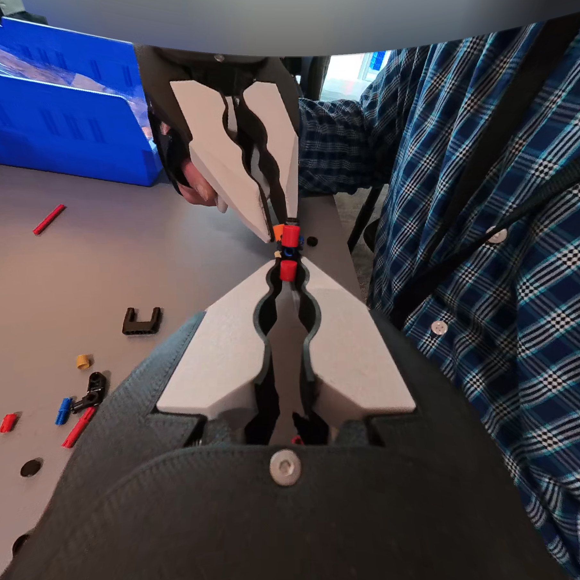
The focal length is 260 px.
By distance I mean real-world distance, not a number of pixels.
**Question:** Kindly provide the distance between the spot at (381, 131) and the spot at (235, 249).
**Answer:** 0.222 m

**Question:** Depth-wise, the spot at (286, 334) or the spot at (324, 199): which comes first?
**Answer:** the spot at (286, 334)

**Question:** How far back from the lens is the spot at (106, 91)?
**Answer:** 0.388 m

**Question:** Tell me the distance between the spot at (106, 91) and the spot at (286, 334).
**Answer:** 0.466 m

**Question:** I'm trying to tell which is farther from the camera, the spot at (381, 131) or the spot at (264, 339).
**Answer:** the spot at (381, 131)

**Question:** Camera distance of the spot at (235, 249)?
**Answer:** 0.290 m

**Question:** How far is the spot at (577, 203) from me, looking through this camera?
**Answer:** 0.110 m

